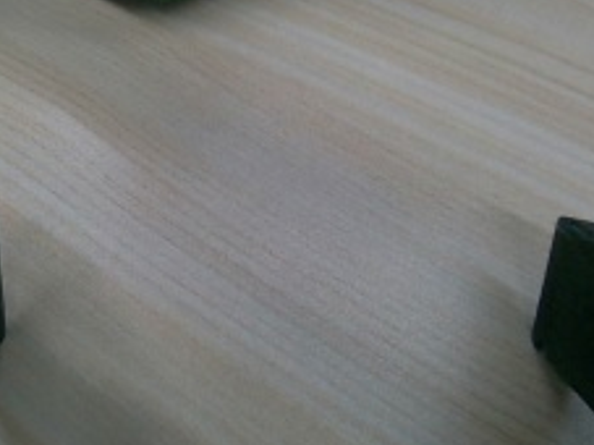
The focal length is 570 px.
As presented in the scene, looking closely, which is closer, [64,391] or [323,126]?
[64,391]

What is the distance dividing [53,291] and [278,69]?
6.7 cm

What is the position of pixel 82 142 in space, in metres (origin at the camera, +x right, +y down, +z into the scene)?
(-0.044, -0.016, 0.112)

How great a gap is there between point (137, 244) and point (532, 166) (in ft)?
0.266

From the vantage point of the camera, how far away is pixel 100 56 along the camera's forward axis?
121 millimetres

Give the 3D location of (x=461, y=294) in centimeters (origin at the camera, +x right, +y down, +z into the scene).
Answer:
(2.9, 1.3, 11.0)

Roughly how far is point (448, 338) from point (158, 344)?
0.167ft

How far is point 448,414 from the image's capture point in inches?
3.97

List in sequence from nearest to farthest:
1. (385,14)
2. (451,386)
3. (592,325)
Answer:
(592,325)
(451,386)
(385,14)

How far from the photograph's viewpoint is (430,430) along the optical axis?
9.9cm

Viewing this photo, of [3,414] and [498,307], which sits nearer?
[3,414]

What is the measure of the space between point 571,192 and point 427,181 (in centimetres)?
2.9

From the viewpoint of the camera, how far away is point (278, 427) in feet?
0.314

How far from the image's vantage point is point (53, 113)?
0.371ft

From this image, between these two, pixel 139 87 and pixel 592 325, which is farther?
pixel 139 87

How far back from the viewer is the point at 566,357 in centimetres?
8.8

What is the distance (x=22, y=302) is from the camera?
3.83 inches

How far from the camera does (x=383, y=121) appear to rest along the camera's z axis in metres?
0.123

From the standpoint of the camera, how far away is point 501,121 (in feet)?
0.416

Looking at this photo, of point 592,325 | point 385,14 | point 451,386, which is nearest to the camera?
point 592,325

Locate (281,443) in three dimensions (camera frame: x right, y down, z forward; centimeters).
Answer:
(-0.3, 3.6, 9.5)

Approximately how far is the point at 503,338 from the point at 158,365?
0.061 meters

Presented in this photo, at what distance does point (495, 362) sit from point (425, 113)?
0.169 ft
